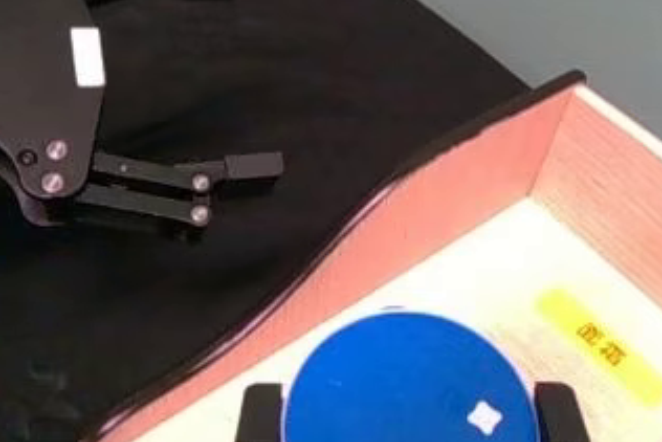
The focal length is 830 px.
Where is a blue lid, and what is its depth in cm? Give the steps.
Location: (407, 426)
Edges: (285, 436), (537, 436)
Span in pixels = 537 - 285 = 252 px
Physical span ~ 4.8 cm
Distance from the camera = focal length * physical span / span in pixels = 830 * 4.8 / 252 = 15.8 cm
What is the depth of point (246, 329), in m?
0.230
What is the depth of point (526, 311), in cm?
27.3
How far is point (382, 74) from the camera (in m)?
0.492
